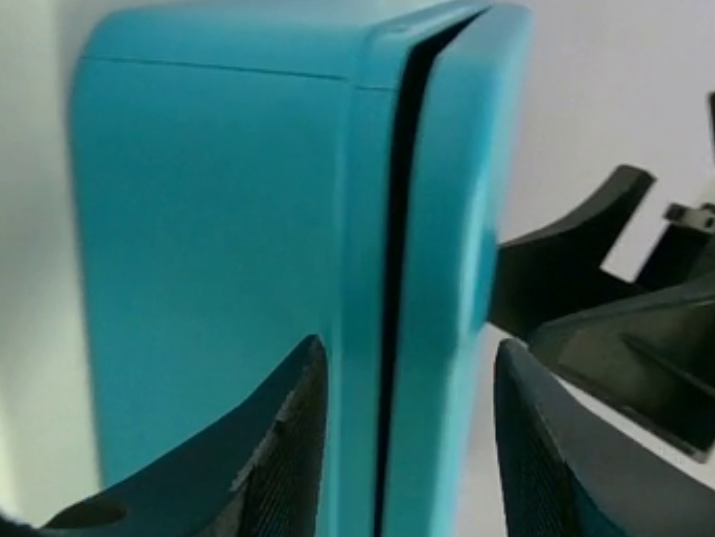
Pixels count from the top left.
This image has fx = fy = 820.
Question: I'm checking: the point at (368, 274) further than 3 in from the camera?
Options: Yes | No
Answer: Yes

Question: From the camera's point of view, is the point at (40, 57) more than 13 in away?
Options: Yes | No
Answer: No

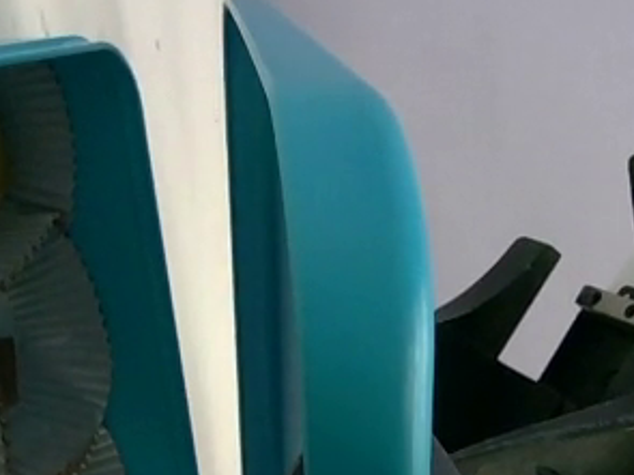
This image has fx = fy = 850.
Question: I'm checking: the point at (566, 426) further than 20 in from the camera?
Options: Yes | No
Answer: No

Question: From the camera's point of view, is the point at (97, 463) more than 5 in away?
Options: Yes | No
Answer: Yes

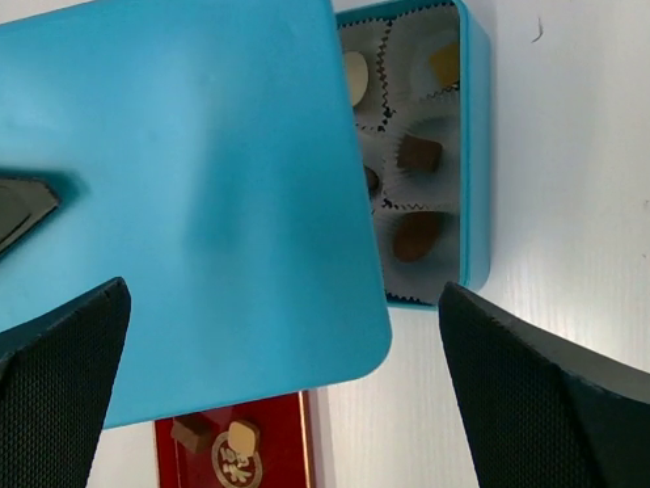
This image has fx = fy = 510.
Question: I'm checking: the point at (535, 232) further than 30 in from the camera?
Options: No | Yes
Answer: No

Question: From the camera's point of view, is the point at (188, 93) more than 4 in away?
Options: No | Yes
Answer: Yes

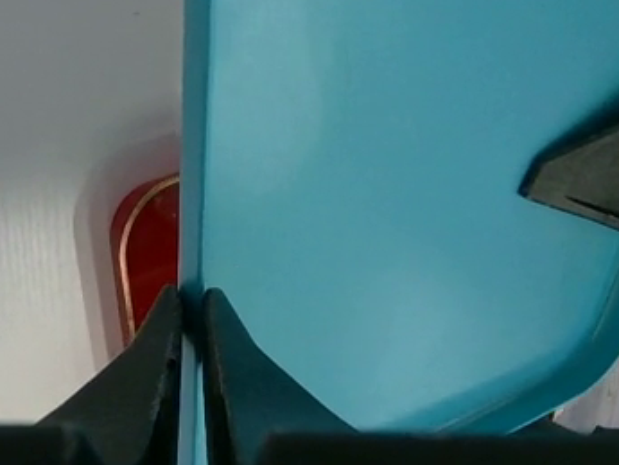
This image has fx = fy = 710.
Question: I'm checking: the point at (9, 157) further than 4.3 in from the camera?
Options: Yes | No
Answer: Yes

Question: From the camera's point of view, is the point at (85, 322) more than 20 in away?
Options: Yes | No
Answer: No

